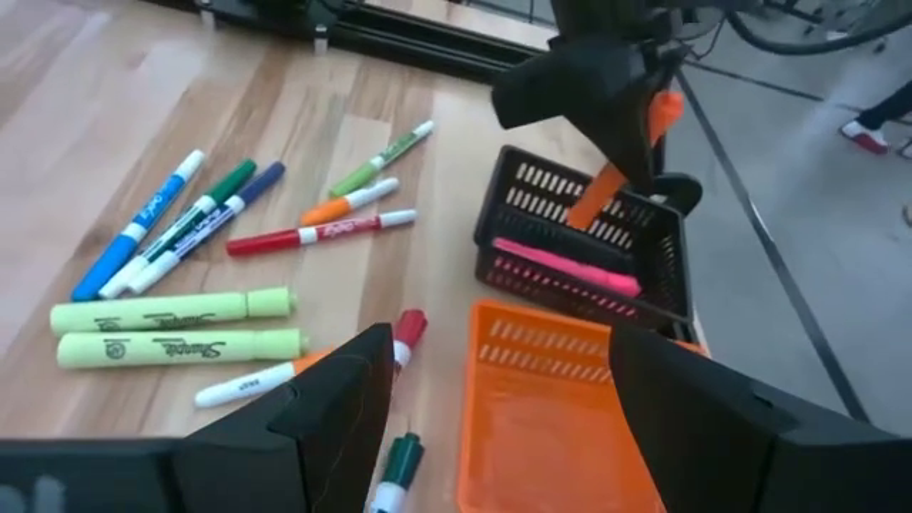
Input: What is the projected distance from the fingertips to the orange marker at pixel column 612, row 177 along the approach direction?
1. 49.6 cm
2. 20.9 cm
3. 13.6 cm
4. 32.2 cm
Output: 2
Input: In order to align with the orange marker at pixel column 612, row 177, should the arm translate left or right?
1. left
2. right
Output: 2
